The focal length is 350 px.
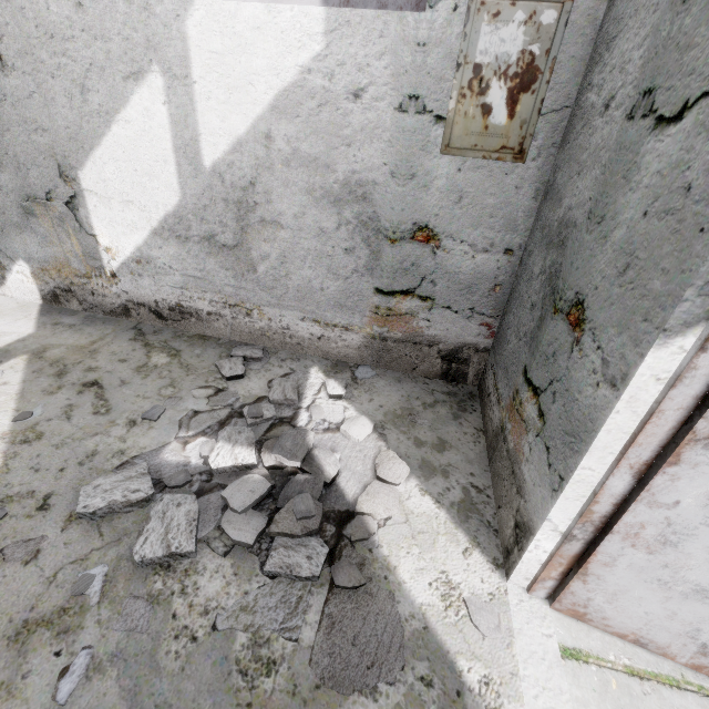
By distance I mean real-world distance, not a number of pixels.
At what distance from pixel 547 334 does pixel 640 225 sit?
749 millimetres

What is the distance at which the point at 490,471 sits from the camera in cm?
251

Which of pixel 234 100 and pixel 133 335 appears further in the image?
pixel 133 335

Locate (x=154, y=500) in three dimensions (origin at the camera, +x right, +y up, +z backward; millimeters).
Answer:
(-1177, -857, -2086)

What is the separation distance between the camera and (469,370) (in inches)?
131

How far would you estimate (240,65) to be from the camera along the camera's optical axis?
2486mm

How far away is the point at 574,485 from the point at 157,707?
6.08 ft

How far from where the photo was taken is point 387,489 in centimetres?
222

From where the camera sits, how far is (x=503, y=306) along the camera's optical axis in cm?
295

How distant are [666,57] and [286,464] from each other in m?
2.63

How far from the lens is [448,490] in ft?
7.70

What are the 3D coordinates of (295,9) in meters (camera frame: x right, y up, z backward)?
(-0.38, 2.21, -2.27)

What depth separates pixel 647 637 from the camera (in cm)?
164

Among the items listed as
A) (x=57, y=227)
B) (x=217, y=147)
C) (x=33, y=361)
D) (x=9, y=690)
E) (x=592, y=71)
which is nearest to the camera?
(x=9, y=690)

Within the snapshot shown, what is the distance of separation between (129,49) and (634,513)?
411 centimetres

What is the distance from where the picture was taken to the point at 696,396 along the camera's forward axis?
113cm

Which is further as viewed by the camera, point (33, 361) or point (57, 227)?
point (57, 227)

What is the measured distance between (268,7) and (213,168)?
1114 mm

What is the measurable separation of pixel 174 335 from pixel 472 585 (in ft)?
11.2

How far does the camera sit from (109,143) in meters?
2.95

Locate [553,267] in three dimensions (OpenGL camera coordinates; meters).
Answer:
(1.15, 0.50, -2.05)

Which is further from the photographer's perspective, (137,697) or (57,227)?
(57,227)

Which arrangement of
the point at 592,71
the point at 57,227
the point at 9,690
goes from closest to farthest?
the point at 9,690
the point at 592,71
the point at 57,227
